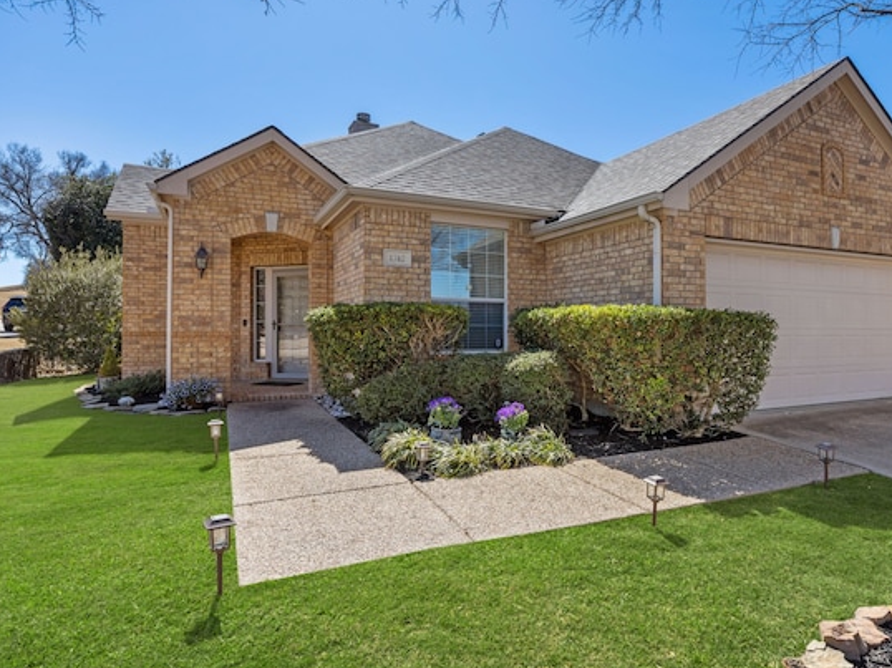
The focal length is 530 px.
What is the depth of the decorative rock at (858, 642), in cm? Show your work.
Edges: (820, 639), (889, 639)
Physical span ≈ 31.1 cm
Apparent span = 889 − 820 = 69 px
Depth = focal length × physical span / apparent span = 530 × 31.1 / 69 = 238.9 cm
